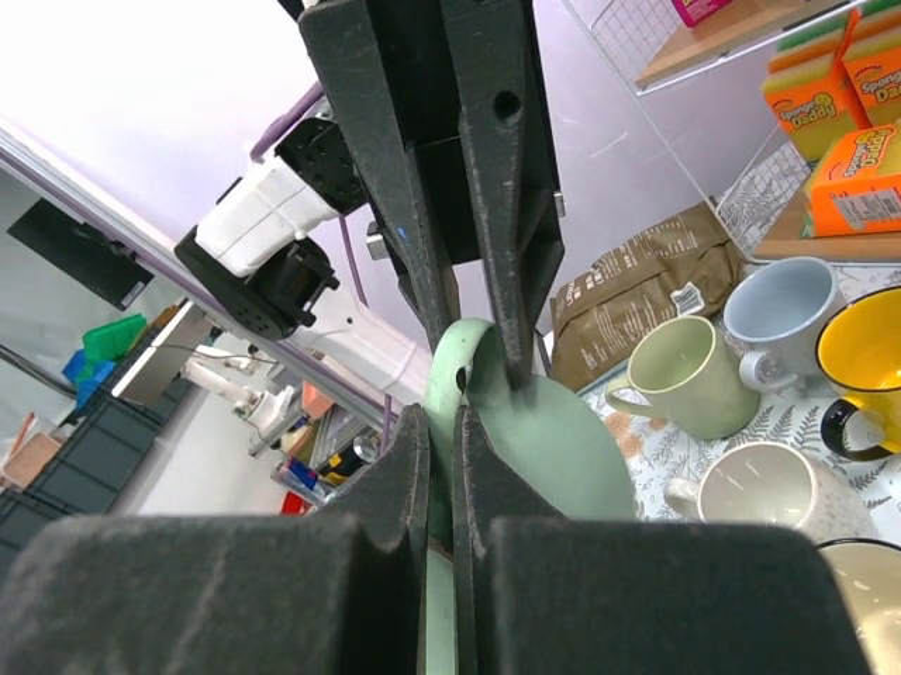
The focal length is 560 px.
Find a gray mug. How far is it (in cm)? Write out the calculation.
Pixel: (780, 308)
Edge pixels: (779, 389), (787, 259)
Size in pixels = sqrt((787 - 779)^2 + (389 - 259)^2) = 130 px
Actual size: about 10.8 cm
Depth = focal length * actual size / size in pixels = 560 * 10.8 / 130 = 46.5 cm
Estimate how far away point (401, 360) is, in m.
0.554
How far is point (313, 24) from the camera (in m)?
0.159
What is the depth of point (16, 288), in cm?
246.2
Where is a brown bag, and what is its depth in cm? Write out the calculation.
Pixel: (686, 256)
Edge pixels: (554, 343), (730, 242)
Size in pixels = sqrt((730 - 554)^2 + (343 - 242)^2) = 203 px
Actual size: about 24.1 cm
Depth = focal length * actual size / size in pixels = 560 * 24.1 / 203 = 66.5 cm
